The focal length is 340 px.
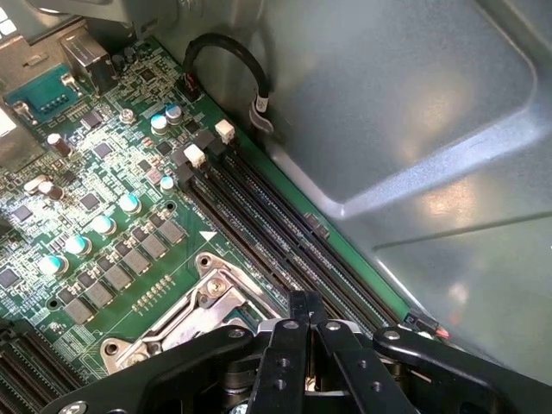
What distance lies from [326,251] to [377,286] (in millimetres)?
35

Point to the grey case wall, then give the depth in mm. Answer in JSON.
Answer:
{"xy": [414, 112], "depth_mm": 104}

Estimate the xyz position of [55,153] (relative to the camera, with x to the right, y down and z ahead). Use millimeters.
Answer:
(-105, -27, 161)

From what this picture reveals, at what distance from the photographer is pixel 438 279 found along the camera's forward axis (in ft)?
0.492

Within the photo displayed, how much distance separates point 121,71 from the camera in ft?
0.582

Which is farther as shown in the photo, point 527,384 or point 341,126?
point 341,126

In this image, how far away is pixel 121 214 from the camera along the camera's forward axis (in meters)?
0.163

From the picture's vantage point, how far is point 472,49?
7.8 cm

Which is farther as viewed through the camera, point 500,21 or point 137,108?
point 137,108

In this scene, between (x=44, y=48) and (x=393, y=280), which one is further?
(x=393, y=280)

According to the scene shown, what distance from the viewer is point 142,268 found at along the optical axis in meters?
0.155

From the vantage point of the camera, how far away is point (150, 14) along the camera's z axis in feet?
0.448

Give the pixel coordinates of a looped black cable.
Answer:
(244, 53)

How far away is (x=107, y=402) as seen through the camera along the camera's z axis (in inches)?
2.84

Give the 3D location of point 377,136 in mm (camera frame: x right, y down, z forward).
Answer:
(37, -27, 123)

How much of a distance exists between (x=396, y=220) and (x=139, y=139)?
13.0cm

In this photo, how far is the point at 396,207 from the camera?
136mm

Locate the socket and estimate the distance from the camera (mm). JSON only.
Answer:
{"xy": [194, 306], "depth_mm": 157}

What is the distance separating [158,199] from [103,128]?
0.045 m

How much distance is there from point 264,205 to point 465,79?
11.1cm
